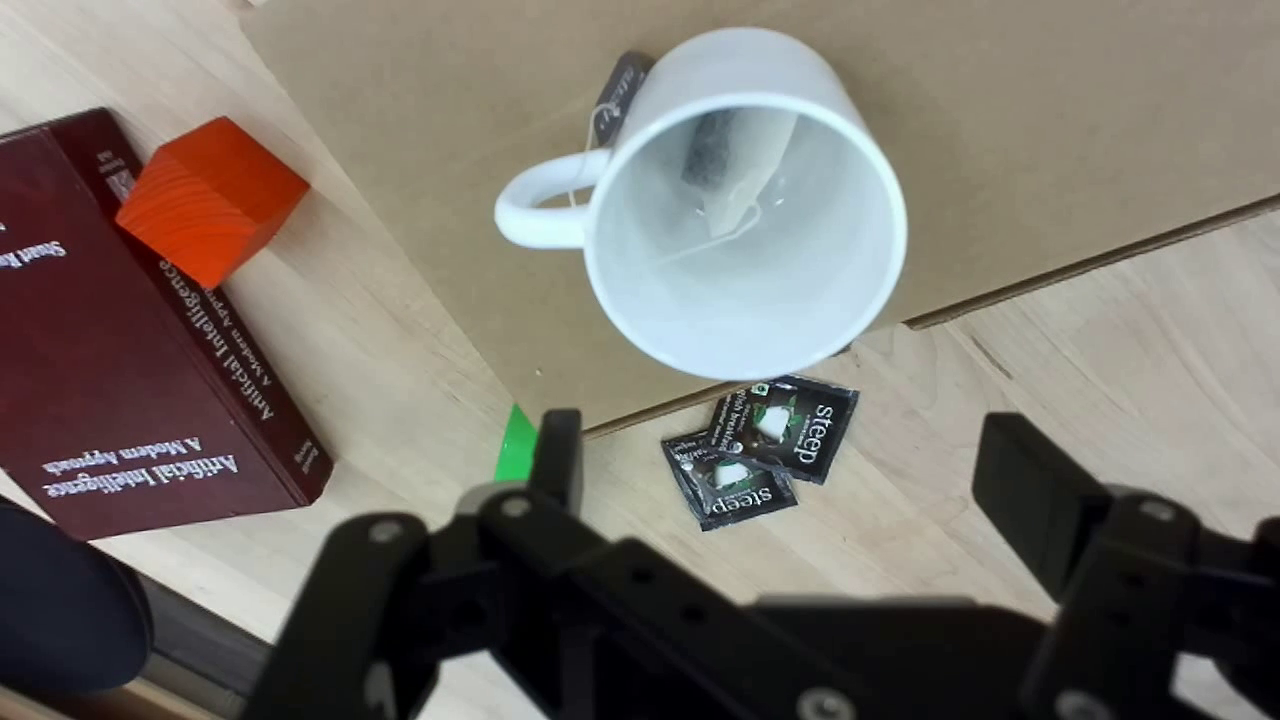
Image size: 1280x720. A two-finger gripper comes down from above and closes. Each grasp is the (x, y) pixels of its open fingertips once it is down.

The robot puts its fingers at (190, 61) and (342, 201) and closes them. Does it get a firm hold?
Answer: No

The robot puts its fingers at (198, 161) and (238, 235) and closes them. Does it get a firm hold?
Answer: No

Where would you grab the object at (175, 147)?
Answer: [[170, 125], [270, 267]]

